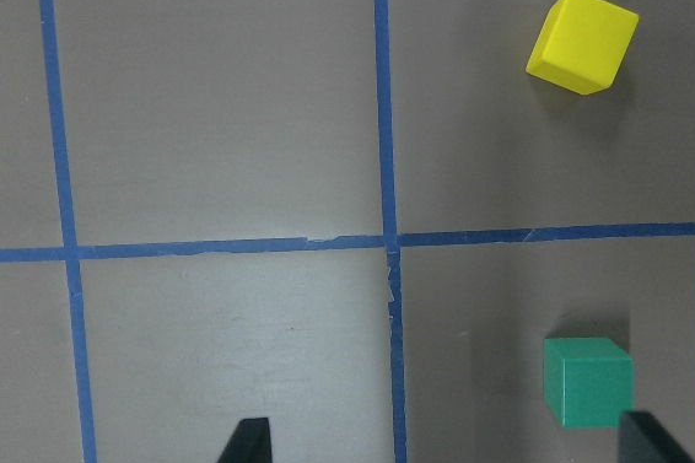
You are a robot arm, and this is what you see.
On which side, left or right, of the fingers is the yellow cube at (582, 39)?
right

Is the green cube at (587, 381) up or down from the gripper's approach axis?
down

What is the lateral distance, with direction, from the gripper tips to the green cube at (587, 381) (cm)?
11.8 centimeters right

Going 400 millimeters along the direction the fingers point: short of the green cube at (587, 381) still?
nope

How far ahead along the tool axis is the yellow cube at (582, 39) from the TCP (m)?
0.218 meters

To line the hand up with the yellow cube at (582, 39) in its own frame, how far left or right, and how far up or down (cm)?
10.6 centimeters right; 15.2 centimeters up

